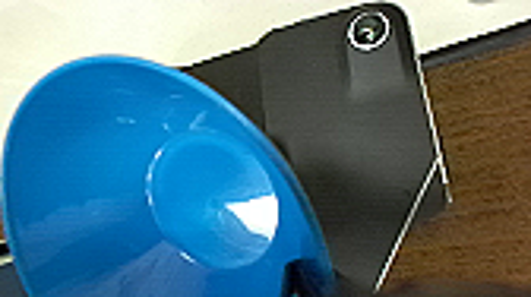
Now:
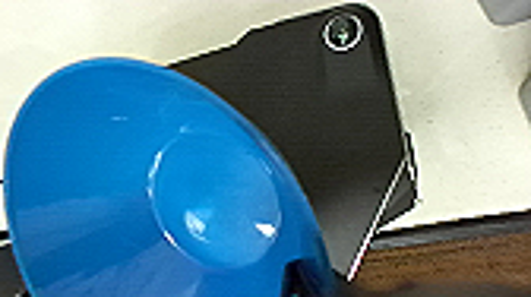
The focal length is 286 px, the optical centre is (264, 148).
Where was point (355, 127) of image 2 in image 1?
[382, 129]
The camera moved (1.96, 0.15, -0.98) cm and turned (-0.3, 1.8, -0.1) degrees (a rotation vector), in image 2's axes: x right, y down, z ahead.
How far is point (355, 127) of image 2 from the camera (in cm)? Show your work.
Match in image 1: (382, 129)
Lens distortion: small
With the camera's turn undone = (382, 129) rotated by (0.3, -1.8, 0.1) degrees = (372, 128)
Shift in x = 372 - 355 = 17 px
Pixels from centre = 372 - 264 = 108 px
Depth = (focal length · move right - pixels from centre · move ahead) / shift = (286 · 1.96 - 108 · (-0.98)) / 17 = (560.56 - (-105.84)) / 17 = 666.4 / 17 = 39.2 cm
